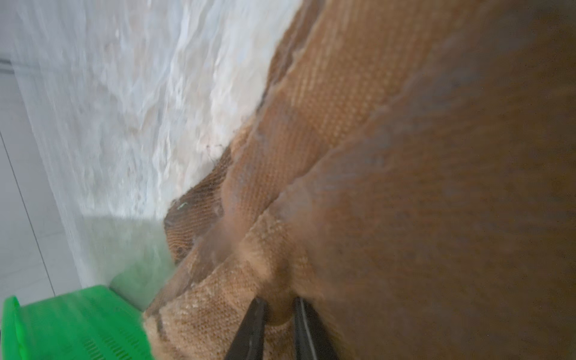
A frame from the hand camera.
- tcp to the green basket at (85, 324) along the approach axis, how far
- 88 mm
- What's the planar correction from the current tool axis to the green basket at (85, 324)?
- 249 mm left, 170 mm down
